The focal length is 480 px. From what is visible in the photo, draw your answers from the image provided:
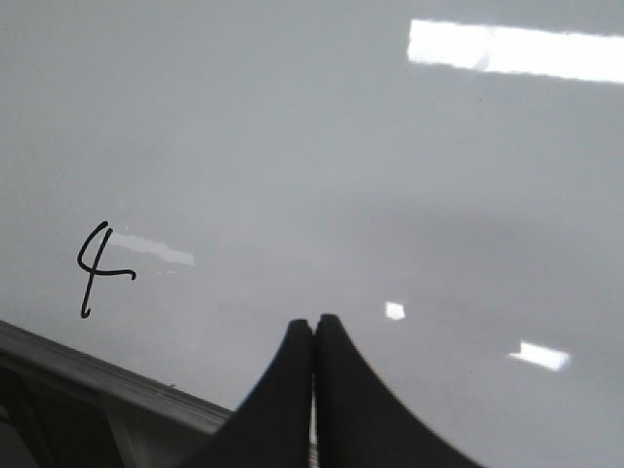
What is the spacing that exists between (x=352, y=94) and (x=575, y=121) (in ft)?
0.422

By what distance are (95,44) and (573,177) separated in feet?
1.128

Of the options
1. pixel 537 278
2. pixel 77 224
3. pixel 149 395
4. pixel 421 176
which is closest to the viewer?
pixel 537 278

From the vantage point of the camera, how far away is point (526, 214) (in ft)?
0.882

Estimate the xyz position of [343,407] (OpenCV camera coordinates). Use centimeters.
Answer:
(0.4, 2.9, 7.7)

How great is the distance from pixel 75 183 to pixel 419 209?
25.4 cm

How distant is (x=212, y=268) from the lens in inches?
12.69

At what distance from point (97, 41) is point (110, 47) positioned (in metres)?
0.013

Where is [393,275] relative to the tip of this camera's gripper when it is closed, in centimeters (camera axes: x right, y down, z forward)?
(4.6, -0.1, 17.0)

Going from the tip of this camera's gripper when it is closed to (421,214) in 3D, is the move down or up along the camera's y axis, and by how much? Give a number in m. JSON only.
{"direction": "up", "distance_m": 0.037}

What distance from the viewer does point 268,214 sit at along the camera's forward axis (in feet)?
1.029

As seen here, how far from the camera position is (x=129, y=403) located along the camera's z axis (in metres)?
0.323

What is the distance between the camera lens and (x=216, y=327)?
0.317 metres

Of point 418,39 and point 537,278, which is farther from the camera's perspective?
point 418,39

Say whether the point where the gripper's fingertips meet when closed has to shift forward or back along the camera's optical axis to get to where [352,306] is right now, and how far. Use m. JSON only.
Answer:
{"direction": "forward", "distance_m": 0.175}

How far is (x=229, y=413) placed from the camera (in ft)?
1.009

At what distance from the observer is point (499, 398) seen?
0.867ft

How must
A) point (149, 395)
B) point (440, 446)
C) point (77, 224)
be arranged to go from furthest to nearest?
point (77, 224)
point (149, 395)
point (440, 446)

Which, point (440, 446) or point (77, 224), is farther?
point (77, 224)

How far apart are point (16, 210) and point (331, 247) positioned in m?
0.255

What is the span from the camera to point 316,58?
313 mm

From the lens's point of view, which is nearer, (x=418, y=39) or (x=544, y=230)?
(x=544, y=230)

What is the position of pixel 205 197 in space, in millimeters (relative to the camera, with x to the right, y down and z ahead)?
(-76, -18, 329)

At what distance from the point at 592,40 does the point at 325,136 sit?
0.522ft

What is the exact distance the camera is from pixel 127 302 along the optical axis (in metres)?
0.338

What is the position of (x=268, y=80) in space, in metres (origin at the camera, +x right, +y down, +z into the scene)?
(-0.032, -0.097, 0.322)

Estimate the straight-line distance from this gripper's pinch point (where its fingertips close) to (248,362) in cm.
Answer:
20.4
